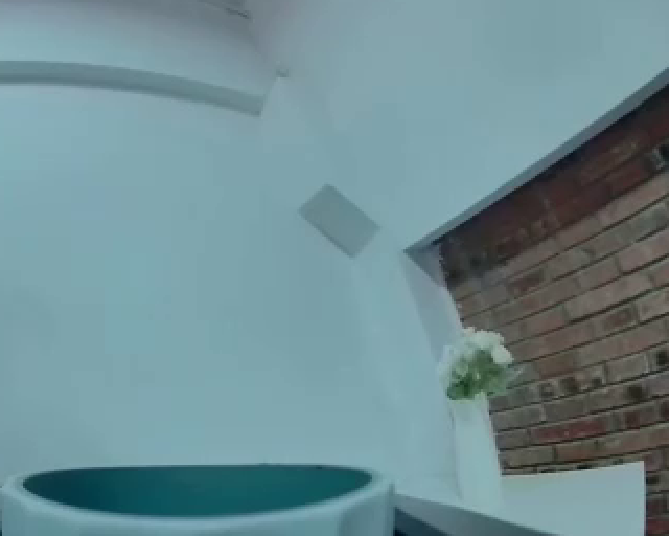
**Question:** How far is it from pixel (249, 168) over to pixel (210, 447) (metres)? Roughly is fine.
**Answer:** About 0.76 metres

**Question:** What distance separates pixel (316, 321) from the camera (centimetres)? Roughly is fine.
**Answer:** About 81 centimetres

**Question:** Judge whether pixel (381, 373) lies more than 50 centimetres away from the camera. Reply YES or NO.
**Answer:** YES

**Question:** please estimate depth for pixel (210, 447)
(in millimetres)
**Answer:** About 497 millimetres

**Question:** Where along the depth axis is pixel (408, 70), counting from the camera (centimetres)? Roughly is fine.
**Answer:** About 91 centimetres

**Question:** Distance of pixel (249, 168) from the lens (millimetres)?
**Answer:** About 920 millimetres

